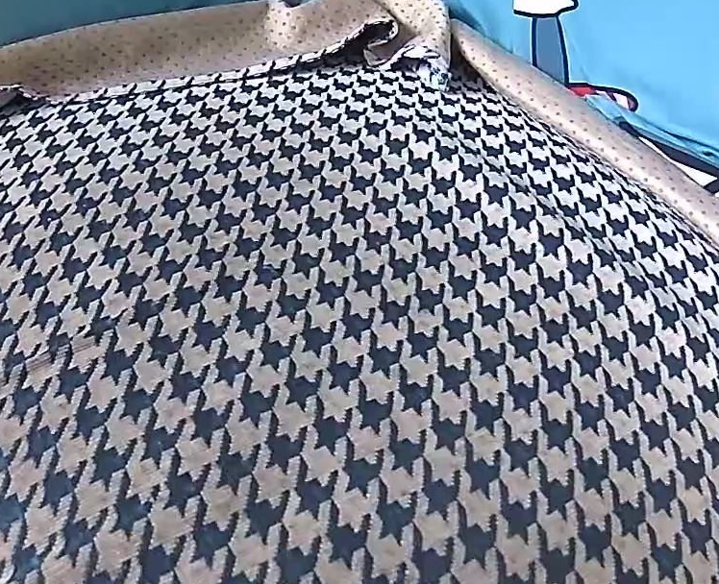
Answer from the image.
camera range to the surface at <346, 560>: 23.5 cm.
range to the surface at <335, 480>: 26.3 cm.
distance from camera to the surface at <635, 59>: 48.8 cm.
